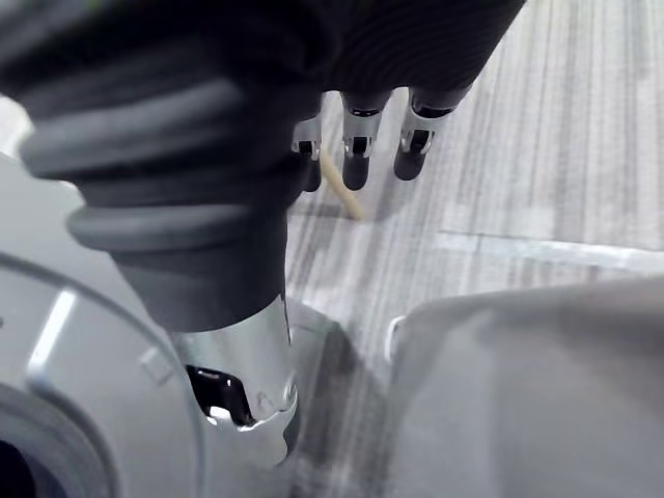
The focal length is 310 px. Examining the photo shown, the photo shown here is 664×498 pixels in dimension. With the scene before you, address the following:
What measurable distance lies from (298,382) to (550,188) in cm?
46.2

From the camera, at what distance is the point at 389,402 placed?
449mm

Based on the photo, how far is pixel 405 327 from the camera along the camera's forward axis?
1.559 feet

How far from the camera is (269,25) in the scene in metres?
0.039

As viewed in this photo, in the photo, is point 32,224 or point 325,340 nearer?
point 32,224

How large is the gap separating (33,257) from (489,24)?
0.232 meters

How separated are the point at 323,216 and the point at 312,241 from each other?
0.180 feet

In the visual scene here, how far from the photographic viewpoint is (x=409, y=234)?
20.78 inches

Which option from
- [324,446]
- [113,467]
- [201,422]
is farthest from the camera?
[324,446]

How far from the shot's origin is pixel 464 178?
1.716 ft

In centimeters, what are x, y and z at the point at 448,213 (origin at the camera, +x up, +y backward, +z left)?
(7.8, -51.2, -20.6)

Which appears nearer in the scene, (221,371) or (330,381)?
(221,371)

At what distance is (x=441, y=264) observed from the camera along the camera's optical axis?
0.487 m

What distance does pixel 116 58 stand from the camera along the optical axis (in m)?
0.035

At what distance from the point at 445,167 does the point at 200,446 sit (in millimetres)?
532

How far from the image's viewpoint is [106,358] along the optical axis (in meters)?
0.218

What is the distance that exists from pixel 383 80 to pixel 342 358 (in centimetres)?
47.4

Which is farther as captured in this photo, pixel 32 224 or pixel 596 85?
pixel 596 85

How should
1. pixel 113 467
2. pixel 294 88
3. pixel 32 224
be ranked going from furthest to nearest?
1. pixel 113 467
2. pixel 32 224
3. pixel 294 88

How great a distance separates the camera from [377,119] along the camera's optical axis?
0.151m

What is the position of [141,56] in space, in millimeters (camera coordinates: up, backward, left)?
(23, -35, 20)

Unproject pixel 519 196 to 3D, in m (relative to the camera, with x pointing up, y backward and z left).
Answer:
(0.097, -0.476, -0.298)

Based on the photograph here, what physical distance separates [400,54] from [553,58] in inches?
26.66
